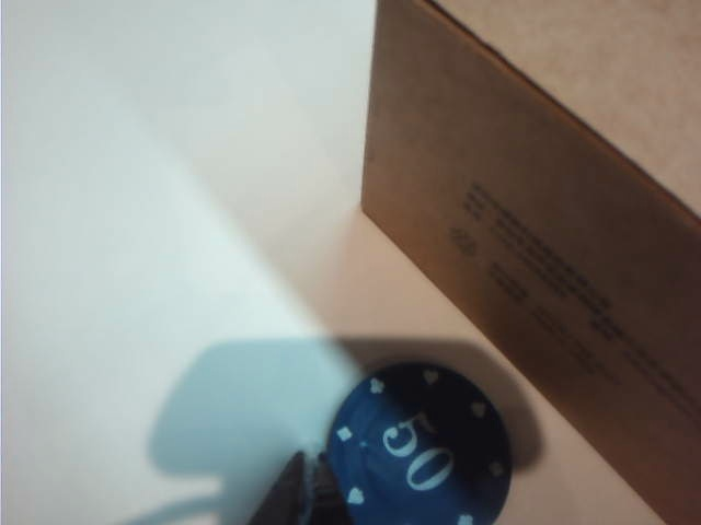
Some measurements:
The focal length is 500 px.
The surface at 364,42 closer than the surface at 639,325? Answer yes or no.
No

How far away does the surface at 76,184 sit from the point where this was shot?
12.9 centimetres

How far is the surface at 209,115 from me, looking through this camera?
13.9 centimetres

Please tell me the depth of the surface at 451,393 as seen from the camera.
10.9 centimetres

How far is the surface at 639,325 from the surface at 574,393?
3.2 centimetres

